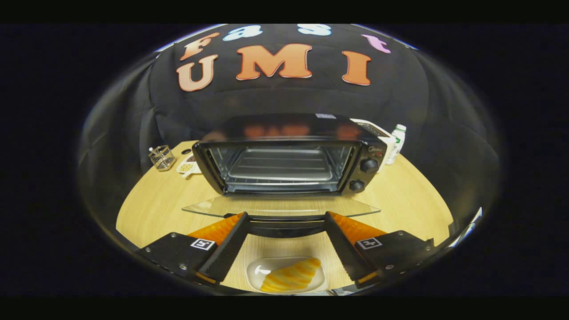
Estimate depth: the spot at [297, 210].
Approximately 318 millimetres
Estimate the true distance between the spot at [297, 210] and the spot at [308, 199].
Approximately 52 millimetres
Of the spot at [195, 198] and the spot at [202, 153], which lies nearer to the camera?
The spot at [202, 153]
